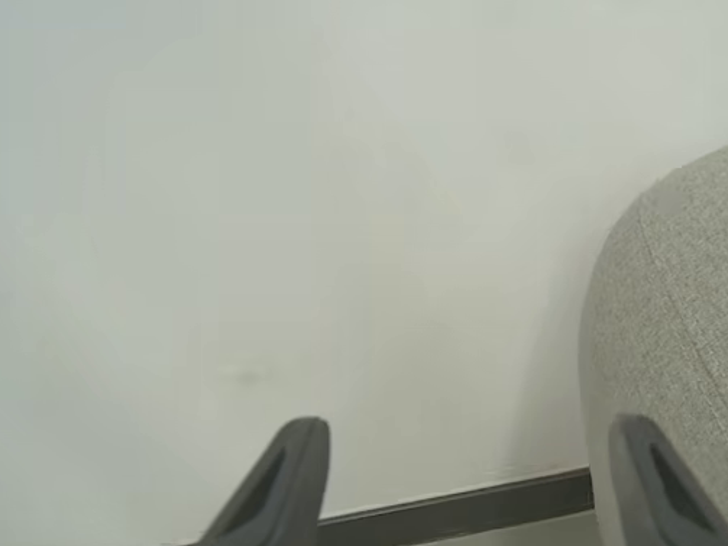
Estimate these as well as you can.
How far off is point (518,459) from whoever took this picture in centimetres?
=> That's 56.9 centimeters.
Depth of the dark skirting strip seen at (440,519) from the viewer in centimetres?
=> Estimated at 60.8 centimeters.
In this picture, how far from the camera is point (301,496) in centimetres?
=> The depth is 9.4 centimeters.
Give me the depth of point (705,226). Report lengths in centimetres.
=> It's 29.2 centimeters away.
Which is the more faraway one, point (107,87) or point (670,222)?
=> Point (107,87), I'd say.
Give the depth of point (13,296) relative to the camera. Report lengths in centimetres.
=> It's 54.1 centimeters away.
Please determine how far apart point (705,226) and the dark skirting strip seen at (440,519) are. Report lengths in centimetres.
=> That's roughly 40.5 centimeters.
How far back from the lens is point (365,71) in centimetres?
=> Point (365,71) sits about 43.5 centimeters away.
